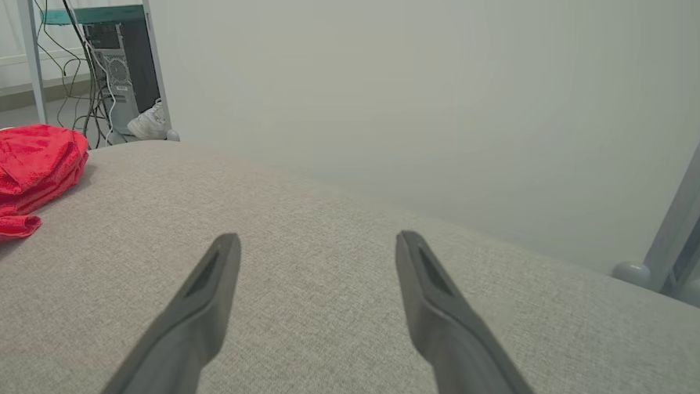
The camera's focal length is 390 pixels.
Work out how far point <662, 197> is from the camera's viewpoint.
The camera is 46.6 cm from point <662, 197>.

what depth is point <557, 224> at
Its depth is about 53.7 cm.

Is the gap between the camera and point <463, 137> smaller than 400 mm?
No

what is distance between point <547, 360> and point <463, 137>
I get 41.0 cm.

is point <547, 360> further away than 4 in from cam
Yes

